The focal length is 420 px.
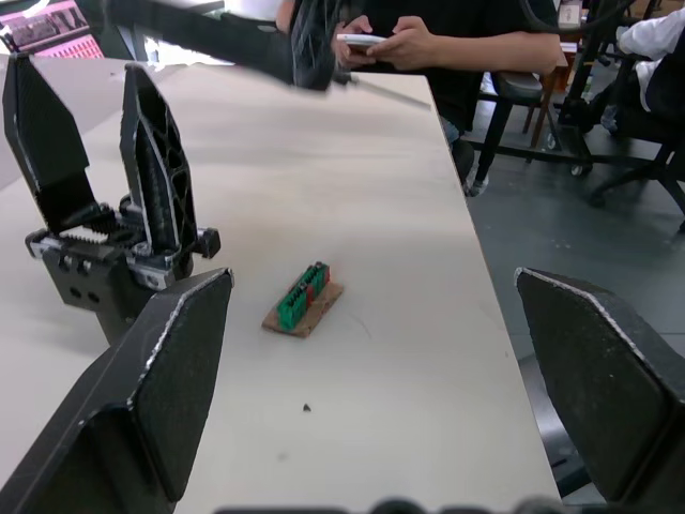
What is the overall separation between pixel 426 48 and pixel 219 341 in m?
0.897

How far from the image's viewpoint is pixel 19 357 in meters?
0.223

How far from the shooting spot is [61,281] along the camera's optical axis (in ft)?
0.626

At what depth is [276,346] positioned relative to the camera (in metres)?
0.233

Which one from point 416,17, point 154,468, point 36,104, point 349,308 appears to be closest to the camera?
point 154,468

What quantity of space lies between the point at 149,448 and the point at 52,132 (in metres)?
0.175

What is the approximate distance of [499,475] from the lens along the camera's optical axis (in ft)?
0.588

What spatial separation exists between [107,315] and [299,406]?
0.327 ft

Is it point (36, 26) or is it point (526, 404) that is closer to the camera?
point (526, 404)

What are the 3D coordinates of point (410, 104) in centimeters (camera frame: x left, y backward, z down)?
(-9.2, -56.8, -20.5)

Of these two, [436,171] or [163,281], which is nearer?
[163,281]

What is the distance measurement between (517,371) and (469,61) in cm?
81.9

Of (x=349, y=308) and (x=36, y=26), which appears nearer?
(x=349, y=308)

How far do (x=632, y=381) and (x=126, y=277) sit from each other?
0.614 ft

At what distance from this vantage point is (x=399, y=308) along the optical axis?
0.259 m

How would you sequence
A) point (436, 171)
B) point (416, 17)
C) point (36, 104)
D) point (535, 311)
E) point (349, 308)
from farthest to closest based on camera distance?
point (416, 17) > point (436, 171) > point (349, 308) > point (36, 104) > point (535, 311)

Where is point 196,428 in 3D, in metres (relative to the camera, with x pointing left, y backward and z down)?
(0.027, -0.077, 0.032)

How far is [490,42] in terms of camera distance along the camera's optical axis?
0.866 m

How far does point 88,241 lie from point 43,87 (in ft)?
0.220

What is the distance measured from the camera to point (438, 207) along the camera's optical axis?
35.6cm

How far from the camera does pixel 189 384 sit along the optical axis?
0.245 ft

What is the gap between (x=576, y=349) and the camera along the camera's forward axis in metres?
0.078

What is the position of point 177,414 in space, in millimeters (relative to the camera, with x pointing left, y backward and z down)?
(28, -70, 26)
